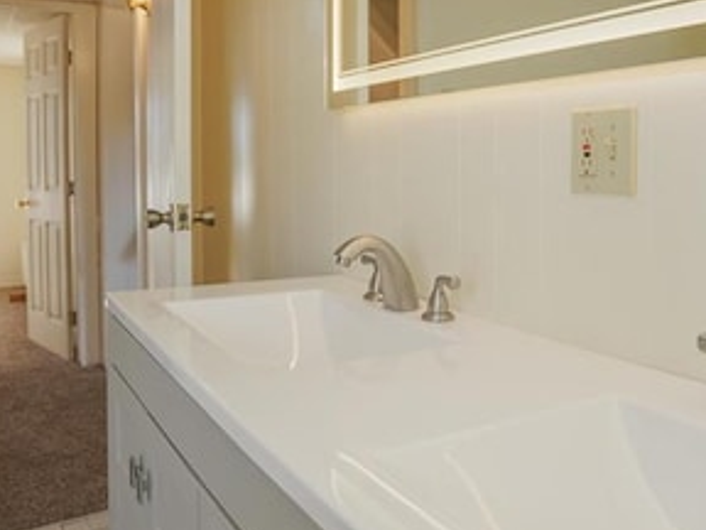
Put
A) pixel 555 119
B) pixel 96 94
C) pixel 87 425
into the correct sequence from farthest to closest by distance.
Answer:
pixel 96 94
pixel 87 425
pixel 555 119

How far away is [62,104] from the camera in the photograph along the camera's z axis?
13.8ft

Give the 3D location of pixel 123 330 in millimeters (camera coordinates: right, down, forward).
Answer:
(-369, 100, 1305)

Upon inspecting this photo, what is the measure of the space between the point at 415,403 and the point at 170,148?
1.14 meters

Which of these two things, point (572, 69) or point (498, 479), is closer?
point (498, 479)

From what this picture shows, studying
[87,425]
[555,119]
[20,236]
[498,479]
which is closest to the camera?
[498,479]

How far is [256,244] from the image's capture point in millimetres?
2096

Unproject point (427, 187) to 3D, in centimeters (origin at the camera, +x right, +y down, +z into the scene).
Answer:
(14, -14, 125)

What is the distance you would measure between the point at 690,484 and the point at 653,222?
0.98 ft

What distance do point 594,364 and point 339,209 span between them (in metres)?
0.83

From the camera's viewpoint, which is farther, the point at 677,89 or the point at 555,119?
the point at 555,119

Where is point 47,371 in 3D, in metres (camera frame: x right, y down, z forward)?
(-1.53, 0.52, 4.15)

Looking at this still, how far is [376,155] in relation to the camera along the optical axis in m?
1.43

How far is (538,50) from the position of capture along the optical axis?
0.96 metres

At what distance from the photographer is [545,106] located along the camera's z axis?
0.96m

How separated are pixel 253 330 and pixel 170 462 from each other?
385mm

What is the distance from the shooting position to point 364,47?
1.43 metres

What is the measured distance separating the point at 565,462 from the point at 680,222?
0.98ft

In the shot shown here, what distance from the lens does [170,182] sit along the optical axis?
1.71 m

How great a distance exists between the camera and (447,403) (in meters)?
0.75

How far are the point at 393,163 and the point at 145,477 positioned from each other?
0.66 meters

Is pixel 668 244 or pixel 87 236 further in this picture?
pixel 87 236

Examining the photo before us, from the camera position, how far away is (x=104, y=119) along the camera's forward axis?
159 inches
